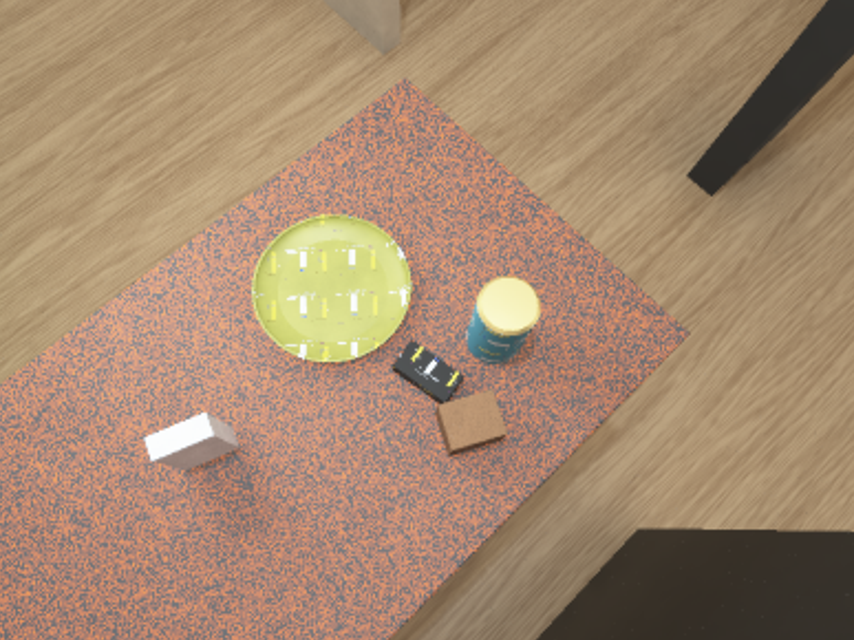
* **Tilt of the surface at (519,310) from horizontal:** 0°
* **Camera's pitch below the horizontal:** 71°
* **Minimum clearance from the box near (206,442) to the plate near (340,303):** 0.11 m
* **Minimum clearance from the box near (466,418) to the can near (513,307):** 0.04 m
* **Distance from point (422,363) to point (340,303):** 0.13 m
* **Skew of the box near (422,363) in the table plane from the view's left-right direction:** 36°
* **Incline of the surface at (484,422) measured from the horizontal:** 0°
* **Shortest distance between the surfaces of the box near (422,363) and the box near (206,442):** 0.20 m
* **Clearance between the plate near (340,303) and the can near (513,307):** 0.08 m
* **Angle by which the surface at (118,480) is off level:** 0°
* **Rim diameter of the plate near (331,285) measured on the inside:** 0.19 m
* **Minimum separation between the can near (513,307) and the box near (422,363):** 0.03 m
